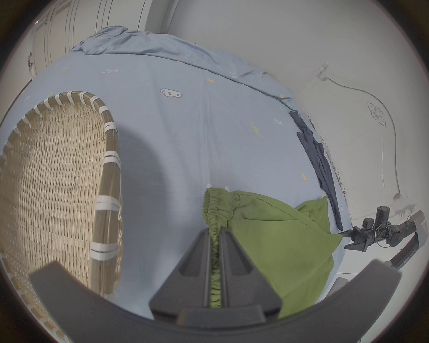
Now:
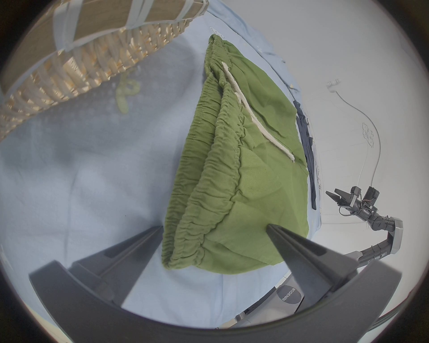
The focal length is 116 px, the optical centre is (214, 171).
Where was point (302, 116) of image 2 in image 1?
[304, 127]
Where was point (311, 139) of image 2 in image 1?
[321, 144]
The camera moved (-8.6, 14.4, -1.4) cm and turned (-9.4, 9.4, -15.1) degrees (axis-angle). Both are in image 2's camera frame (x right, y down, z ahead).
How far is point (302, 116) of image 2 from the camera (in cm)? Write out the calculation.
Match in image 1: (304, 127)
Lens distortion: too large to triangulate
Estimated depth ≈ 57.7 cm
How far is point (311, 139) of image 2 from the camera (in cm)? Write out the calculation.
Match in image 1: (321, 144)
Lens distortion: too large to triangulate
Estimated depth ≈ 68.1 cm
